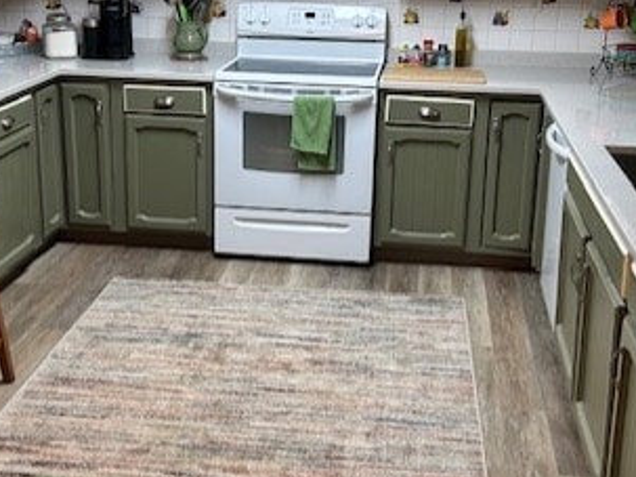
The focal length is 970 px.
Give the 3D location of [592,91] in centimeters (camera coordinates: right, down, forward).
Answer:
(117, -63, 413)

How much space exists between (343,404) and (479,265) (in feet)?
4.90

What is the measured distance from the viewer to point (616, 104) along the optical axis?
12.7 ft

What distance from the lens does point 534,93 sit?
417cm

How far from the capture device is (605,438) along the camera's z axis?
2.59m

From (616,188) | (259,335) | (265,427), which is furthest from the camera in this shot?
(259,335)

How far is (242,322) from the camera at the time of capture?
390 centimetres

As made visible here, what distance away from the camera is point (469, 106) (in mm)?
4234

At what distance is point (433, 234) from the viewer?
4.47m

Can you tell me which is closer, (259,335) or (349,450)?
(349,450)

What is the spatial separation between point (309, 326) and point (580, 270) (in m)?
1.22

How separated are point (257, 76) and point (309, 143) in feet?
1.26

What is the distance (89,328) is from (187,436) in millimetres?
927

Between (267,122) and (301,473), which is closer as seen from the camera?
(301,473)

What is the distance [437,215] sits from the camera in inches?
175

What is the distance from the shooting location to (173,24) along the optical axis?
492 cm

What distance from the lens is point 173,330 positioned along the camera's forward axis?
3.80m

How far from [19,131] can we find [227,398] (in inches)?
63.2

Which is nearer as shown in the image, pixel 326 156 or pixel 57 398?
pixel 57 398

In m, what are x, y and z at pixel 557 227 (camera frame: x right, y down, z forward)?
(0.90, -0.04, 3.66)

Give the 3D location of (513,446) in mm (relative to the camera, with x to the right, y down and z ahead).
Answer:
(605, 642, 3060)

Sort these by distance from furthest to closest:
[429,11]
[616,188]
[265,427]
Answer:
[429,11] > [265,427] > [616,188]

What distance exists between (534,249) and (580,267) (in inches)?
51.9
